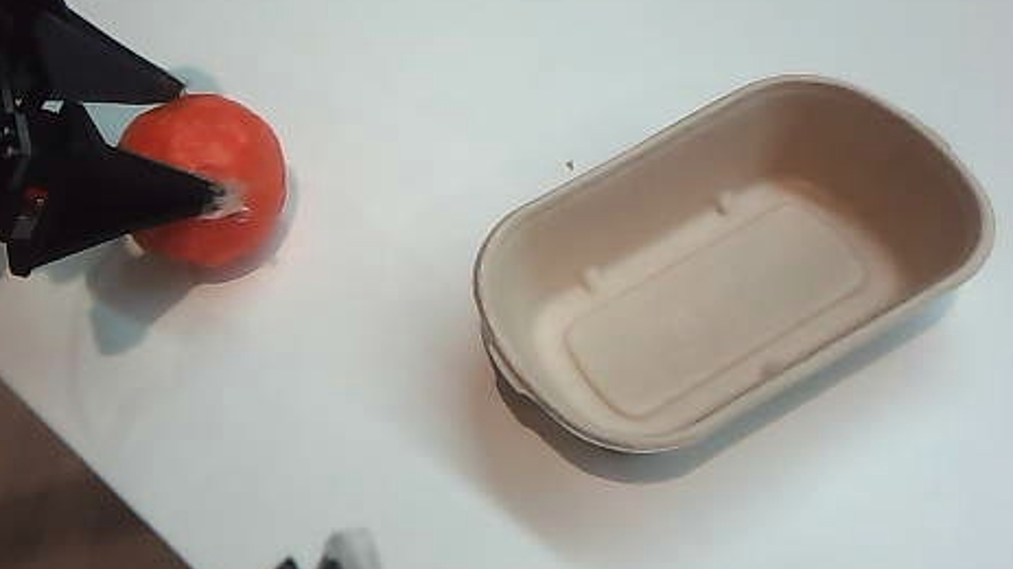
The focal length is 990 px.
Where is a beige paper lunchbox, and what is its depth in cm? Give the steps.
Pixel: (707, 270)
Endpoints: (510, 382), (933, 134)
Size in the image = sqrt((933 - 510)^2 + (382 - 134)^2) = 490 px
Actual size: about 19.2 cm
Distance = focal length * actual size / size in the image = 990 * 19.2 / 490 = 38.8 cm
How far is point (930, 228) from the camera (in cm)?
38.6
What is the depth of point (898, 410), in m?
0.374
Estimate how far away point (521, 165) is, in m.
0.468
